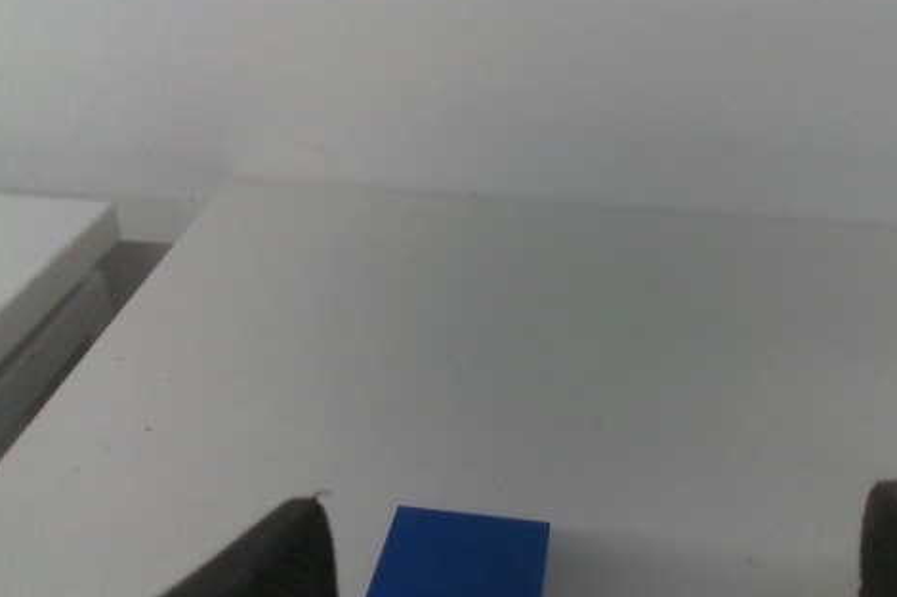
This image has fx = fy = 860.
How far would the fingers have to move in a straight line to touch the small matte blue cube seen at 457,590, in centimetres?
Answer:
15.2 centimetres in a straight line.
